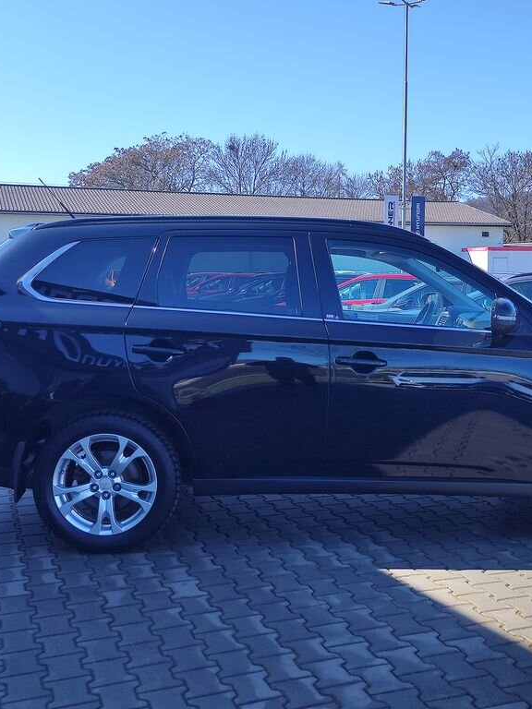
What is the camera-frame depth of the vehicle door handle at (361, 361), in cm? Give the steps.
Edges: (335, 362), (387, 362)
True span across the view ≈ 24.8 cm
Span in the image = 387 − 335 = 52 px
Focal length ≈ 630 px
Depth = focal length × true span ÷ span in the image = 630 × 24.8 ÷ 52 = 300.5 cm
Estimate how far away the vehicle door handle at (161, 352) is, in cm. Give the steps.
Edges: (131, 349), (183, 355)
True span across the view ≈ 24.4 cm
Span in the image = √((183 − 131)² + (355 − 349)²) = 52 px
Depth = focal length × true span ÷ span in the image = 630 × 24.4 ÷ 52 = 295.6 cm
